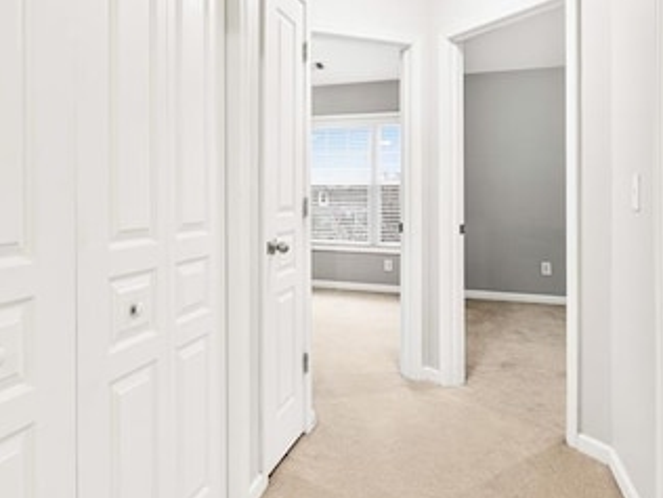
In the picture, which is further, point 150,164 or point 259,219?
point 259,219

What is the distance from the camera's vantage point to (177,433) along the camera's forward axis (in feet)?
5.77

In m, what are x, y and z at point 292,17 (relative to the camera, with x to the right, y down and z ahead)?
(-0.18, -1.01, 2.59)

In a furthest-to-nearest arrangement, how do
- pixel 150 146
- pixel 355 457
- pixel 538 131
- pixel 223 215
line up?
pixel 538 131, pixel 355 457, pixel 223 215, pixel 150 146

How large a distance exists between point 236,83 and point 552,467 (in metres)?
2.02

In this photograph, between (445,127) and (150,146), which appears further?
(445,127)

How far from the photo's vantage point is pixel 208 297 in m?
1.95

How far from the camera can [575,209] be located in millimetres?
2883

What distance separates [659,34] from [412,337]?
2320 mm

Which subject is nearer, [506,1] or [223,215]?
[223,215]

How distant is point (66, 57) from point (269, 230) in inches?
45.0

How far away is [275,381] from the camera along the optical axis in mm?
2486

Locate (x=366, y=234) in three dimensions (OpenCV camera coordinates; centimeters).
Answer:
(38, -19, 728)

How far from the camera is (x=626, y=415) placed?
2.42m

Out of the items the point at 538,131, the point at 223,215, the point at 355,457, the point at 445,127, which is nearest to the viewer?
the point at 223,215

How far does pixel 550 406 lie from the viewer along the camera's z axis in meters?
3.46

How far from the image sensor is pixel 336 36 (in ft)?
11.2

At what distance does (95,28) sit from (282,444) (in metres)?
1.88

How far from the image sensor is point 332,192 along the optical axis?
739cm

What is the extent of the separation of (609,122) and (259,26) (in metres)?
1.48

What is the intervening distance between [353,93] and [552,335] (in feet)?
11.6

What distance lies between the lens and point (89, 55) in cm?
129

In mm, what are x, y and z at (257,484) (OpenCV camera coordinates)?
(-283, 853, 2260)
